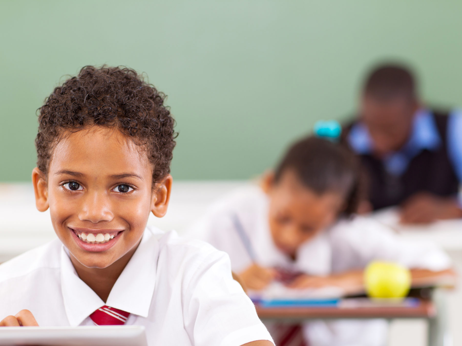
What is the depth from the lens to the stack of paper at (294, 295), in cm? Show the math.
Opposite edges: (249, 294), (344, 294)
Actual size across the line of sight ≈ 14.2 cm
Apparent size = 344 - 249 = 95 px
Focal length ≈ 1780 px
Distance from the camera = focal length * actual size / apparent size = 1780 * 14.2 / 95 = 266.1 cm
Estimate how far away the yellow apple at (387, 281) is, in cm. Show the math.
Opposite edges: (363, 279), (411, 279)
Actual size across the line of sight ≈ 7.3 cm
Apparent size = 411 - 363 = 48 px
Distance from the camera = focal length * actual size / apparent size = 1780 * 7.3 / 48 = 270.7 cm
